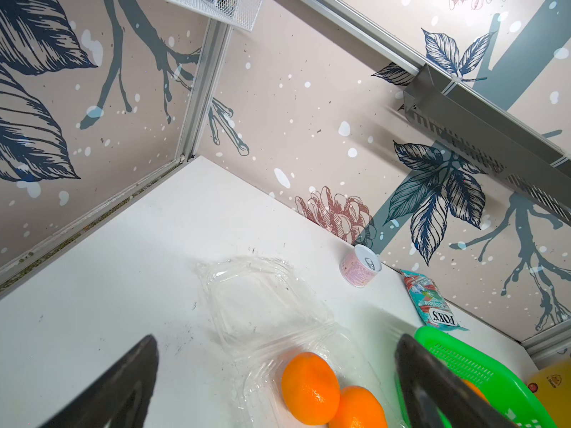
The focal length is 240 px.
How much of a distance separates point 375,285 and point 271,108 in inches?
19.41

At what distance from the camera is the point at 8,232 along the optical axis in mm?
296

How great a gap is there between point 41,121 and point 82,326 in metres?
0.232

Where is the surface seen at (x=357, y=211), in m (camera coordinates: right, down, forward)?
(0.205, -0.008, 0.702)

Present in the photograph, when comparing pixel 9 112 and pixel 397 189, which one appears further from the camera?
pixel 397 189

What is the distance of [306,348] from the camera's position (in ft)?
1.310

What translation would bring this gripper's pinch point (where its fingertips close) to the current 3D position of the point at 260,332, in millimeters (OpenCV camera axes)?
(-35, 125, 283)

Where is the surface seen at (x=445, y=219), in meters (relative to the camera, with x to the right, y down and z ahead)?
(0.436, 0.014, 0.678)

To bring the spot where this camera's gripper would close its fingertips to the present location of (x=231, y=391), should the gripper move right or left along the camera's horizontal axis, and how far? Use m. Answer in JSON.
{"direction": "left", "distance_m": 0.065}

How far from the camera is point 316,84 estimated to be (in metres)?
0.563

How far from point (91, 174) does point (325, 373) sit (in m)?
0.459

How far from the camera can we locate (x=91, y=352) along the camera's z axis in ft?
0.859

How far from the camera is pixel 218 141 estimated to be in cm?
65.9

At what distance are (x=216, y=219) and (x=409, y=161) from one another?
49.3cm

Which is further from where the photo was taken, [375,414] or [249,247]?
[249,247]

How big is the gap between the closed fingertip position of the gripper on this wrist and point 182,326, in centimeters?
28.6

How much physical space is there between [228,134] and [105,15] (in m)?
0.370

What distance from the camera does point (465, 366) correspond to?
45.6cm

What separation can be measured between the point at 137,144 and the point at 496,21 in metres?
0.735

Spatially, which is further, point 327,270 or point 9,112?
point 327,270

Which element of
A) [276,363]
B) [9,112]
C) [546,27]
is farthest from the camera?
[546,27]

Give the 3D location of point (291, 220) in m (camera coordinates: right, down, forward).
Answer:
(0.016, 0.017, 0.642)

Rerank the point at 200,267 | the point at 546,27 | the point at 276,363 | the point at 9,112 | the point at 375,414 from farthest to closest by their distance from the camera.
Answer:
the point at 546,27 > the point at 200,267 > the point at 276,363 > the point at 375,414 > the point at 9,112

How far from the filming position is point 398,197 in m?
0.668

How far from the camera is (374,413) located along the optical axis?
0.311 m

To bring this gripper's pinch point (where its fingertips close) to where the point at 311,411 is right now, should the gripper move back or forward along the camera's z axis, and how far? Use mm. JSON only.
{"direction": "forward", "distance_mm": 194}

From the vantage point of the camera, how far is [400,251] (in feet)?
2.435
